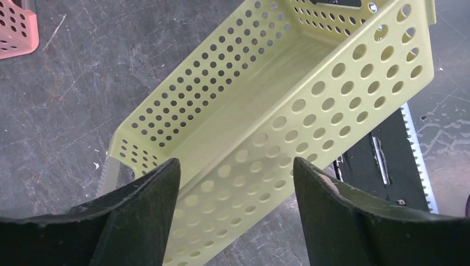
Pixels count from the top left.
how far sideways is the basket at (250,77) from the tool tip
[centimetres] right: 1.9cm
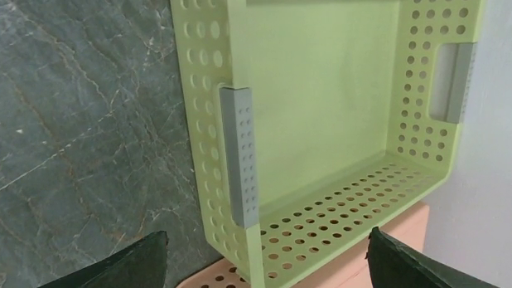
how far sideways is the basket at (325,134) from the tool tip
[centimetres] right: 5.6cm
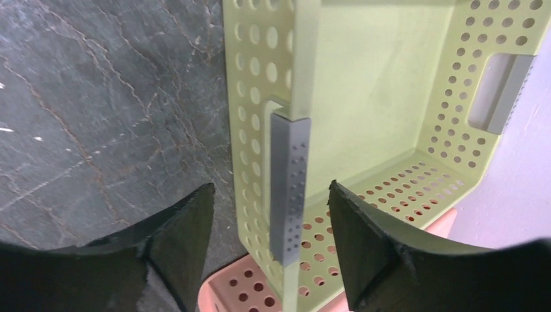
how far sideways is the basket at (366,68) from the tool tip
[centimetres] right: 8.3cm
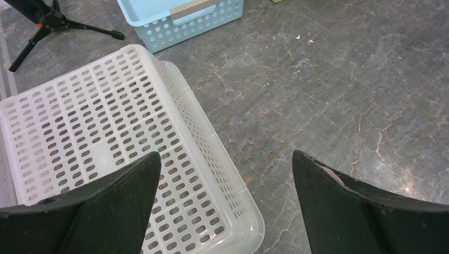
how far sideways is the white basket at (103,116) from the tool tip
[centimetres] left: 14.3cm
